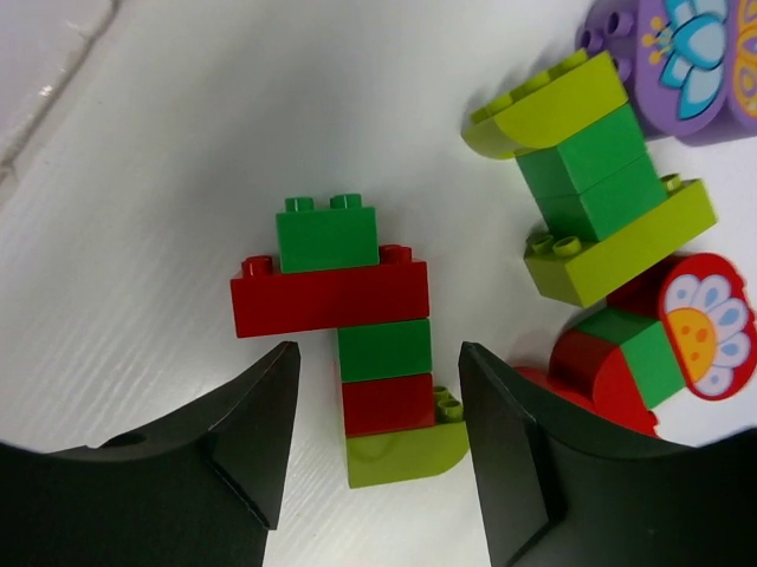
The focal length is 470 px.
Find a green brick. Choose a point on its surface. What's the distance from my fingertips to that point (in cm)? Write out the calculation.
Where the fingertips would meet: at (378, 356), depth ≈ 14.9 cm
Green brick: at (335, 236), depth ≈ 14.7 cm
Forward = object depth - fingertip depth = 14.7 - 14.9 = -0.2 cm
Right of the fingertips ≈ -1.4 cm
Down from the fingertips ≈ -3.8 cm
Total distance = √(forward² + right² + down²) = √((-0.2)² + (-1.4)² + (-3.8)²) = 4.1 cm
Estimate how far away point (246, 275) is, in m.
0.150
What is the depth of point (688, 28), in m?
0.162
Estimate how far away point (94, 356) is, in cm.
16.7
